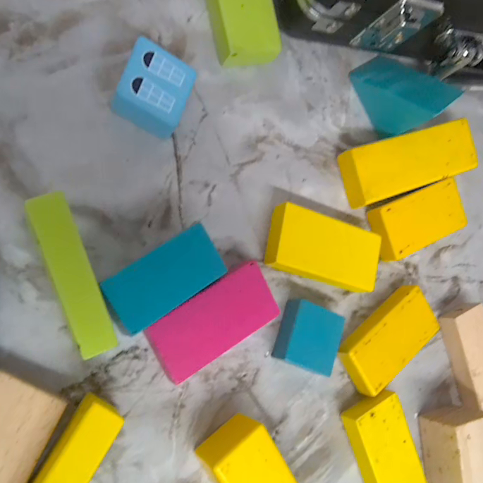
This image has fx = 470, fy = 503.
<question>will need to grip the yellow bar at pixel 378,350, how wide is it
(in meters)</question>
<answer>0.03m</answer>
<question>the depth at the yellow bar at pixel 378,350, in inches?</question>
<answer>10in</answer>
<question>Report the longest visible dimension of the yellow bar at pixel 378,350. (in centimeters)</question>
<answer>6cm</answer>
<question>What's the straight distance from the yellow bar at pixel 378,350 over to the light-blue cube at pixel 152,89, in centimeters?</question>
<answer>17cm</answer>
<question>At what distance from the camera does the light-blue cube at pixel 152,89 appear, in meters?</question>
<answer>0.21m</answer>
